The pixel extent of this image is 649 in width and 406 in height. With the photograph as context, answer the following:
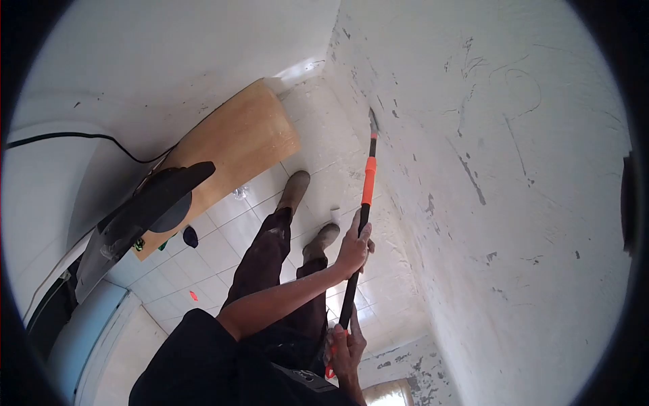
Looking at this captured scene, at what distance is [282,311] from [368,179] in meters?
0.38

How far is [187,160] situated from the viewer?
0.69 m

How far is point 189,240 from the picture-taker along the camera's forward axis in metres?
1.28

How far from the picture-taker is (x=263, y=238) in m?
0.71

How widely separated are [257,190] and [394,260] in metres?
1.06

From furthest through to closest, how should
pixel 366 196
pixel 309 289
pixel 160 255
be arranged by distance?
pixel 160 255 > pixel 366 196 > pixel 309 289

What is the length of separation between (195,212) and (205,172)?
299 millimetres

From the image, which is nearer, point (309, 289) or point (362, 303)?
point (309, 289)

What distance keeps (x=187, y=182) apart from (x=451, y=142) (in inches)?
25.51

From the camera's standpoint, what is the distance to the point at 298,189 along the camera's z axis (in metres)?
1.13

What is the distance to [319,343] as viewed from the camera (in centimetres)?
46.2

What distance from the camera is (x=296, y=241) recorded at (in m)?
1.30

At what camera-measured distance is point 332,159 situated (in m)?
1.12

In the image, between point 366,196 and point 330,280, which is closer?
point 330,280

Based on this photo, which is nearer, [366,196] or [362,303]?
[366,196]

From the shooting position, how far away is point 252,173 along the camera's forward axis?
74.8cm

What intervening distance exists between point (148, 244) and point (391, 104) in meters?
1.23

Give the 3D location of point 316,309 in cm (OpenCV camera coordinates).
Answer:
(-1.3, 35.9, 64.7)

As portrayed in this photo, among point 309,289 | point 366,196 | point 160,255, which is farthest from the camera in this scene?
point 160,255

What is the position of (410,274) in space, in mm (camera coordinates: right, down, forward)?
(709, 558, 1461)

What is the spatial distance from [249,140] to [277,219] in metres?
0.36

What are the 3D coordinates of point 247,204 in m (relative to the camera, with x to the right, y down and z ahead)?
(-0.433, 0.007, 1.184)

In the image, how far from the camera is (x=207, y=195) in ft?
2.51
